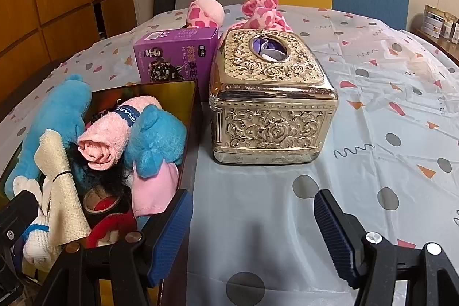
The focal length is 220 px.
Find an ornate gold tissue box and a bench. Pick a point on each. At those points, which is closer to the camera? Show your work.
Ornate gold tissue box: pixel (272, 99), depth ≈ 18.6 cm
Bench: pixel (421, 132), depth ≈ 29.7 cm
Comparison: 18.6 < 29.7
Closer to the camera: ornate gold tissue box
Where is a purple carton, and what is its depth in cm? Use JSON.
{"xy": [175, 56], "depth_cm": 28.0}
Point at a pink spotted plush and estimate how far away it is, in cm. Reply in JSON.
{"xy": [261, 14], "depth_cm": 29.4}
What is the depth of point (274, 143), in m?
0.217
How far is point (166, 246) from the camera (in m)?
0.077
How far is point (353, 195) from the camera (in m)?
0.217
